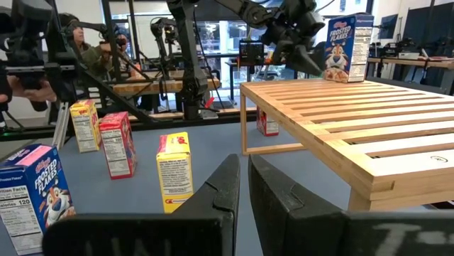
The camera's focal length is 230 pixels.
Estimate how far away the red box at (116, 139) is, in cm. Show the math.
Real size ~ 13.1 cm
Endpoints: (112, 114), (124, 177)
Apparent size = sqrt((124 - 112)**2 + (177 - 114)**2) = 64 px
Depth = focal length * real size / apparent size = 230 * 13.1 / 64 = 47.1 cm
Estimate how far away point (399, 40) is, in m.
3.52
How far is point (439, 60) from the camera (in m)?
2.77
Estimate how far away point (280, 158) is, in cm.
53.5
